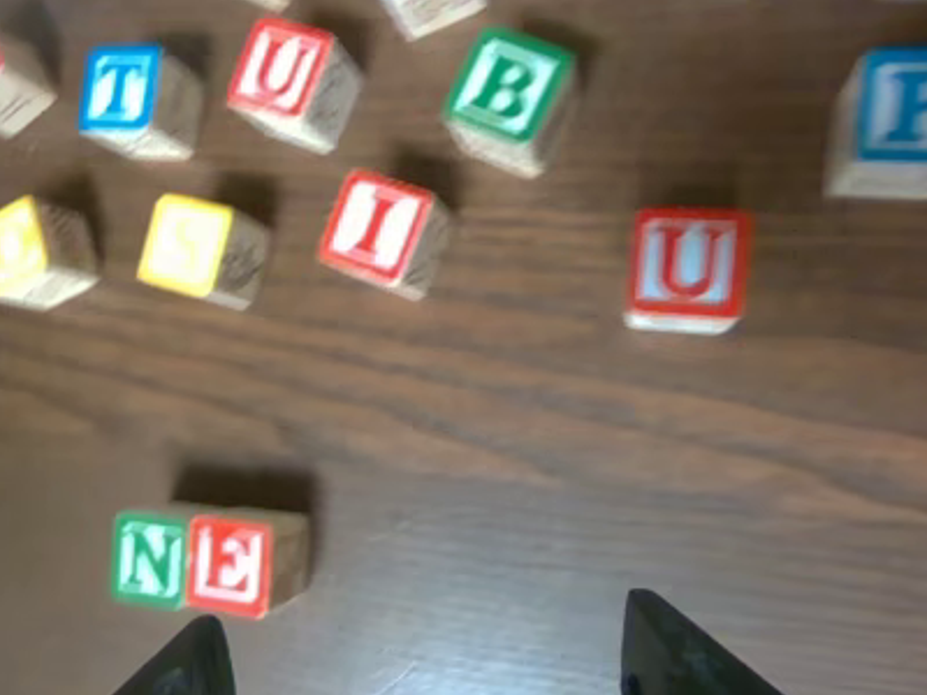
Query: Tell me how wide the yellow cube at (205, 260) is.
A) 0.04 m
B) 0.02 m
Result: A)
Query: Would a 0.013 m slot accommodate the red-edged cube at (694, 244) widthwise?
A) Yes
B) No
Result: B)
